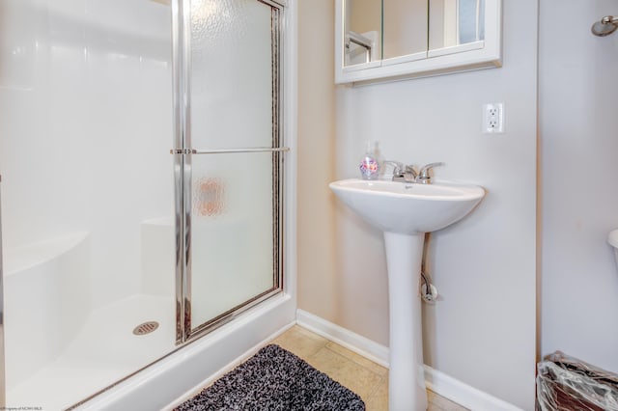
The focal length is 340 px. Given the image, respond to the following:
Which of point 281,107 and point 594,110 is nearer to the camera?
point 594,110

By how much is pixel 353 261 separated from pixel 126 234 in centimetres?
146

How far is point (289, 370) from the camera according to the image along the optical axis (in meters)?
1.60

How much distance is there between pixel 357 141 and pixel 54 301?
5.36ft

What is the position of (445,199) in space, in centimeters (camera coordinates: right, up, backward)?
(43, 2, -109)

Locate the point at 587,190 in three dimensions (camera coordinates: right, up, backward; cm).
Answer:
(95, 5, -117)

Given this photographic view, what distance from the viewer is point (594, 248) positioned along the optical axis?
118 cm

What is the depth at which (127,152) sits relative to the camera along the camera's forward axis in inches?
84.6

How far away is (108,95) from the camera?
2.04 meters

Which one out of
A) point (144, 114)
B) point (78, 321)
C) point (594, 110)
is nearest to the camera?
point (594, 110)

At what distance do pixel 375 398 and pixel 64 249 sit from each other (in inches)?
66.2

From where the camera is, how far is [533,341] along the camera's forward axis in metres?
1.25

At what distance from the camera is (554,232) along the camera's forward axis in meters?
1.25

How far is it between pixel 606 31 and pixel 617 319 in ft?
3.11

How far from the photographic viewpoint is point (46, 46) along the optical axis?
177 centimetres

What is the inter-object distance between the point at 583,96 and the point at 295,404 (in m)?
1.55

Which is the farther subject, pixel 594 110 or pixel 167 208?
pixel 167 208

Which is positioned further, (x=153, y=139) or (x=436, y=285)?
(x=153, y=139)

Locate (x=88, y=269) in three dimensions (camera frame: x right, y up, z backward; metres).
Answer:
(-1.27, -0.37, -1.97)

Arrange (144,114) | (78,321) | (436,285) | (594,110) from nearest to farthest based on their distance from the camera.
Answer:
(594,110), (436,285), (78,321), (144,114)

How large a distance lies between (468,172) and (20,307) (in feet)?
6.25

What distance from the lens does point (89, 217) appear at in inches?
79.0

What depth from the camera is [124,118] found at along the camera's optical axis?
2115 mm
